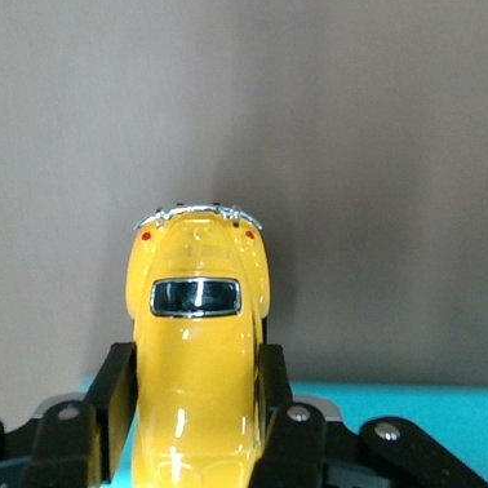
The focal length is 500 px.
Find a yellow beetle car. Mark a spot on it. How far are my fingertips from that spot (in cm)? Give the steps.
Where the fingertips would meet: pixel (195, 372), depth ≈ 16.4 cm
Yellow beetle car: pixel (199, 269), depth ≈ 14.4 cm
Forward = object depth - fingertip depth = 14.4 - 16.4 = -2.0 cm
Right of the fingertips ≈ 0.2 cm
Down from the fingertips ≈ -3.8 cm
Straight-line distance = √(forward² + right² + down²) = √((-2.0)² + 0.2² + (-3.8)²) = 4.3 cm
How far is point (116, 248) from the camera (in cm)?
27.9
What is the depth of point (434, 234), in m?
0.29
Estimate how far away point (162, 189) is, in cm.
27.7
